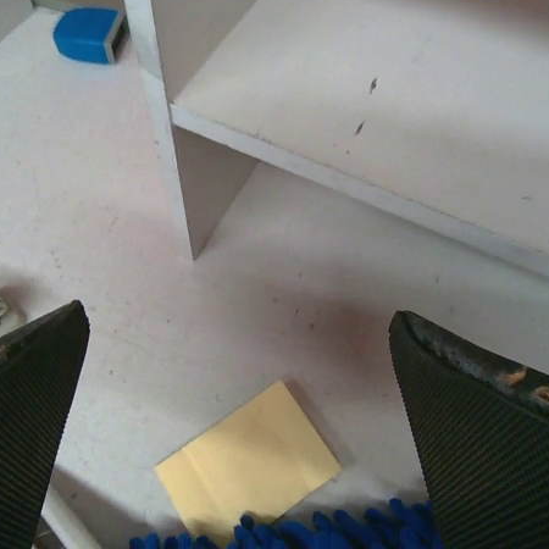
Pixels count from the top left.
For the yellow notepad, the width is 5.0 cm.
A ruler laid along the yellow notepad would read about 7.5 cm.
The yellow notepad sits 23.2 cm from the camera.
